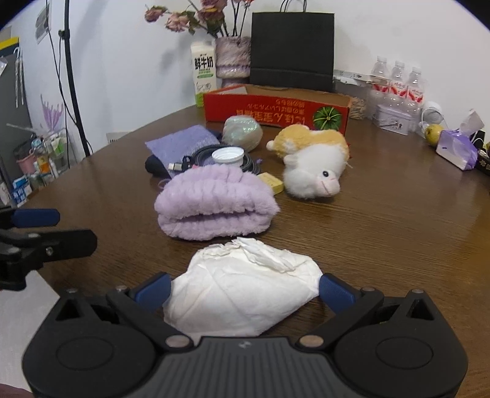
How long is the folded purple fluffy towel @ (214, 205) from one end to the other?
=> Estimated 3.9 in.
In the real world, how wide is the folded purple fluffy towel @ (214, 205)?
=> I'd say 2.6 in.
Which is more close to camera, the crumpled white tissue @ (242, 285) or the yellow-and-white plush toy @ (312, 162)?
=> the crumpled white tissue
